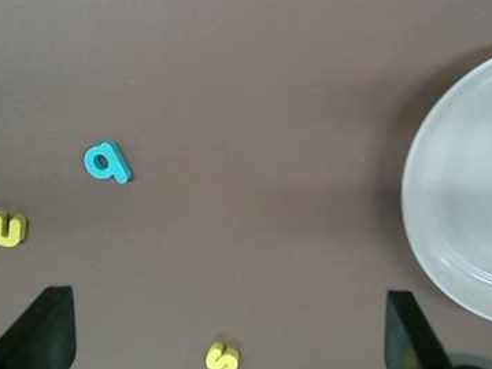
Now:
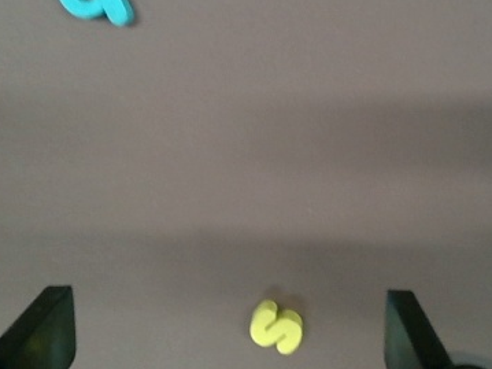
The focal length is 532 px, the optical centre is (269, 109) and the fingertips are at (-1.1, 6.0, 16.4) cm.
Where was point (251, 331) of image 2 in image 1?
[206, 362]
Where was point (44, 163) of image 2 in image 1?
[76, 259]
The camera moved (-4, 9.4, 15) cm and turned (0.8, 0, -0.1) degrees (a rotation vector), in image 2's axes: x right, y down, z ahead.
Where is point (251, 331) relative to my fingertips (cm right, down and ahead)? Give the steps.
Match in image 1: (206, 362)
Lens distortion: small
Without the rotation = (206, 362) rotated by (-0.8, 0, 0.1) degrees = (205, 371)
Shift in x = 205 - 251 = -46 px
Pixels from centre = 205 - 269 = -64 px
Depth = (focal length × move right - pixels from centre × move ahead) / shift = (532 × (-4) - (-64) × 15) / (-46) = (-2128 - (-960)) / (-46) = -1168 / (-46) = 25.4 cm
Right of the camera = (x - centre x) × depth / focal length = (251 - 269) × 25.4 / 532 = -0.9 cm
Down from the camera = (y - centre y) × depth / focal length = (331 - 109) × 25.4 / 532 = 10.6 cm
From the fingertips = (right, down, depth) - fingertips = (-0.9, 10.6, 25.4) - (-1.1, 6.0, 16.4) = (0.2, 4.6, 9.0) cm
If I closed now, would that point be between the fingertips? no
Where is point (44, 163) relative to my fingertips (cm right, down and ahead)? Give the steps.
Match in image 1: (76, 259)
Lens distortion: small
Without the rotation = (76, 259) rotated by (-0.8, 0, 0.1) degrees = (75, 267)
Shift in y = 267 - 163 = 104 px
Pixels from centre = 267 - 109 = 158 px
Depth = (focal length × move down - pixels from centre × move ahead) / shift = (532 × 9.4 - 158 × 15) / 104 = (5000.8 - 2370) / 104 = 2630.8 / 104 = 25.3 cm
Right of the camera = (x - centre x) × depth / focal length = (44 - 269) × 25.3 / 532 = -10.7 cm
Down from the camera = (y - centre y) × depth / focal length = (163 - 109) × 25.3 / 532 = 2.6 cm
From the fingertips = (right, down, depth) - fingertips = (-10.7, 2.6, 25.3) - (-1.1, 6.0, 16.4) = (-9.6, -3.4, 8.9) cm
If I closed now, would that point be between the fingertips? no
